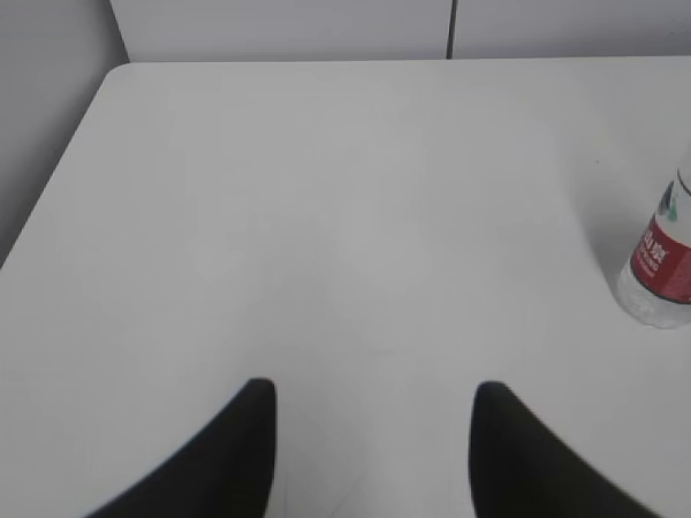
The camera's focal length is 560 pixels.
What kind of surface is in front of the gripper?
It is a plain, smooth white surface, like a tabletop.
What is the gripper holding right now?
Nothing, it's empty.
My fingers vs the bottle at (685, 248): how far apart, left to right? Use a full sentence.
The horizontal offset in the image from the tool tip to the bottle at (685, 248) is 0.199 metres to the right.
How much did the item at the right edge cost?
Can't tell from the photo.
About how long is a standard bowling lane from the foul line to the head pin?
It is about 18.3 metres, or 60 feet, long.
